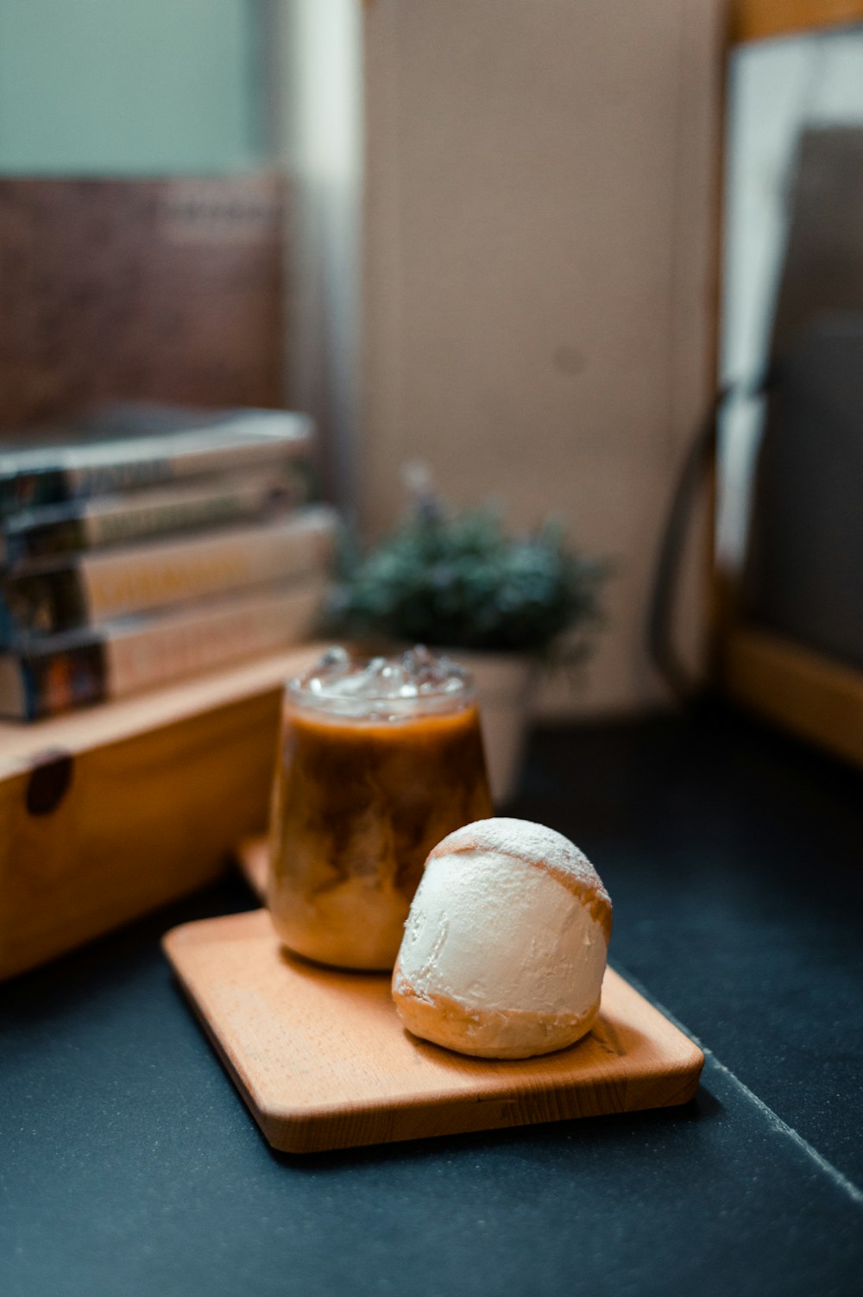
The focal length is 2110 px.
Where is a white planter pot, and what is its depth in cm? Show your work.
Position in the image: (501, 712)
Endpoints: (494, 652), (507, 799)
Size in pixels = √((507 - 494)² + (799 - 652)²) = 148 px
Actual size ≈ 6.8 cm
Depth = focal length · actual size / size in pixels = 2110 · 6.8 / 148 = 96.9 cm
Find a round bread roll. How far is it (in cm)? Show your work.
Position in the image: (504, 943)
Endpoints: (475, 1054), (535, 824)
Size in pixels = √((535 - 475)² + (1054 - 824)²) = 238 px
Actual size ≈ 7.9 cm
Depth = focal length · actual size / size in pixels = 2110 · 7.9 / 238 = 70.0 cm
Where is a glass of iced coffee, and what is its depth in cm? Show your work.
Position in the image: (368, 798)
Endpoints: (319, 961), (418, 647)
Size in pixels = √((418 - 319)² + (961 - 647)²) = 329 px
Actual size ≈ 12.0 cm
Depth = focal length · actual size / size in pixels = 2110 · 12.0 / 329 = 77.0 cm
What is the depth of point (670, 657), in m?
1.150
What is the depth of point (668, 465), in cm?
113.4
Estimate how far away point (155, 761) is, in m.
0.863
